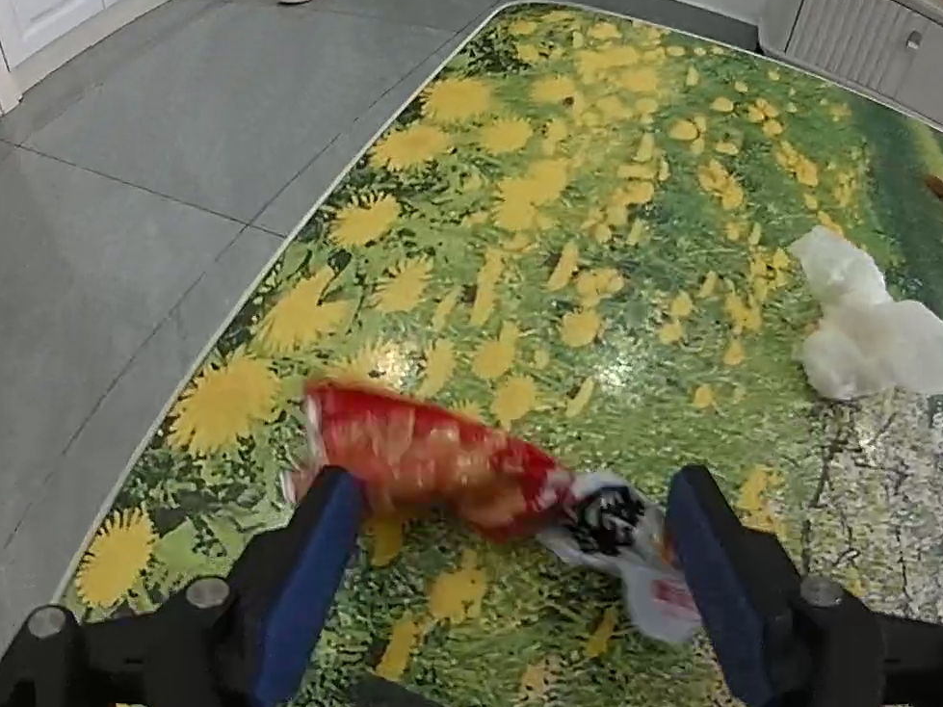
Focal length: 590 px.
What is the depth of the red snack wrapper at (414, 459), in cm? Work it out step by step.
Physical size ≈ 6.0 cm
Endpoints: (309, 438), (570, 490)
Size in the image = sqrt((570 - 309)^2 + (490 - 438)^2) = 266 px
Depth = focal length * physical size / size in the image = 590 * 6.0 / 266 = 13.3 cm
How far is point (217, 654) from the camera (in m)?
0.063
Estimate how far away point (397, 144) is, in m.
0.238
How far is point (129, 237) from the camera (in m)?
0.817
